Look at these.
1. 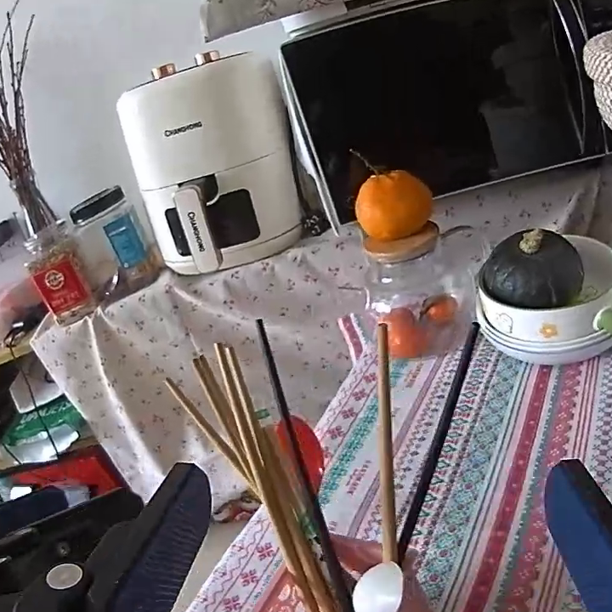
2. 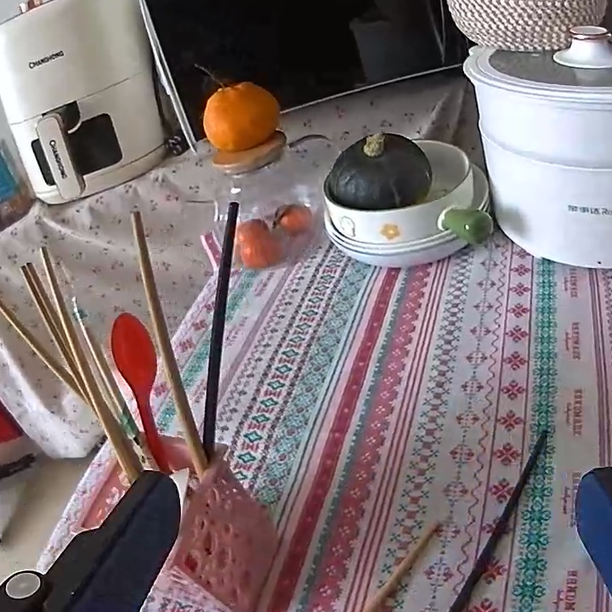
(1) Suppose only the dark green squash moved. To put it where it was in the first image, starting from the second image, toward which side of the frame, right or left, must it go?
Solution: Right
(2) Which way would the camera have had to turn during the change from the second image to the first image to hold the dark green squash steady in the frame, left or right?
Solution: Right
